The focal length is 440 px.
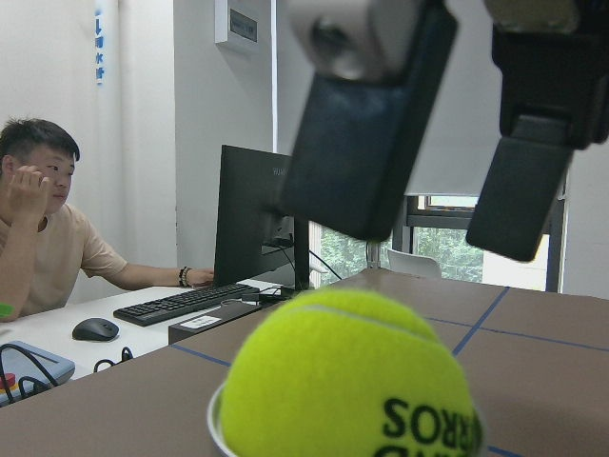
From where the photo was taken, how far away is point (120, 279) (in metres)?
1.528

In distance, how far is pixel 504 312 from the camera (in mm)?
930

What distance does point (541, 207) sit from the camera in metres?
0.145

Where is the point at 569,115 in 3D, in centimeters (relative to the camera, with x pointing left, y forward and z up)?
(-8.5, 14.1, 3.7)

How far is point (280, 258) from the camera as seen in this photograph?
123.9 cm

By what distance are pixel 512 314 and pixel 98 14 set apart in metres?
2.362

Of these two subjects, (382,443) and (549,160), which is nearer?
(382,443)

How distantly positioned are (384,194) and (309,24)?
0.118 feet

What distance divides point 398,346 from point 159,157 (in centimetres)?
236.5

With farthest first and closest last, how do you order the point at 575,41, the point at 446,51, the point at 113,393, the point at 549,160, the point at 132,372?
1. the point at 132,372
2. the point at 113,393
3. the point at 549,160
4. the point at 575,41
5. the point at 446,51

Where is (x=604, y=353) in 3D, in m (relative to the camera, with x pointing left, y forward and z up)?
(-0.488, 0.714, -0.201)

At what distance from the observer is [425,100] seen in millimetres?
92

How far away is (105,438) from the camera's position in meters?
0.462

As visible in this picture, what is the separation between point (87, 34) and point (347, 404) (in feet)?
9.132

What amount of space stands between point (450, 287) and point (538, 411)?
635 mm

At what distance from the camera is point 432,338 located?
118 millimetres

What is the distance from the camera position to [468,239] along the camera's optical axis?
0.541 feet

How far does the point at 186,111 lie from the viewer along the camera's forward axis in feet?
7.583

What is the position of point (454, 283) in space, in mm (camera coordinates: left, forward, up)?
(-403, 1188, -142)

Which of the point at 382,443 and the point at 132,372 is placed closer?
the point at 382,443

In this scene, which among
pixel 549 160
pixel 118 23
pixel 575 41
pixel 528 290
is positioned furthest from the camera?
pixel 118 23

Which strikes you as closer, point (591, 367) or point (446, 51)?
point (446, 51)

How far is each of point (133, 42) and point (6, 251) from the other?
158.9cm
